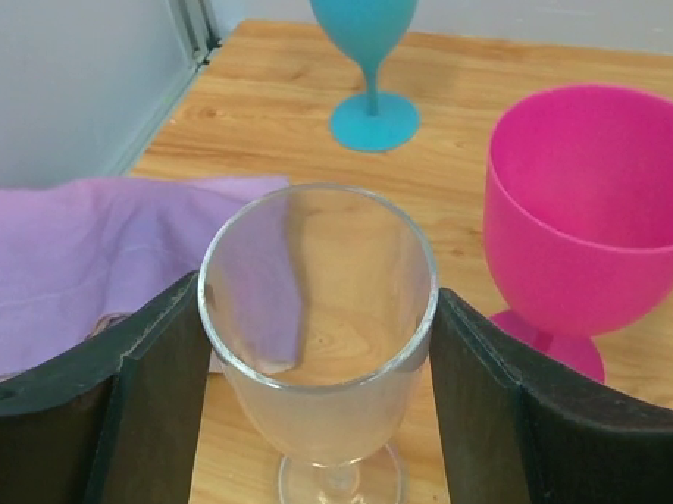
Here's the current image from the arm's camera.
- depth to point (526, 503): 8cm
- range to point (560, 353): 33cm
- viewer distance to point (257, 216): 15cm
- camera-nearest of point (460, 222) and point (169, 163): Point (460, 222)
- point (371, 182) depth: 43cm
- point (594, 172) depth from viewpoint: 25cm
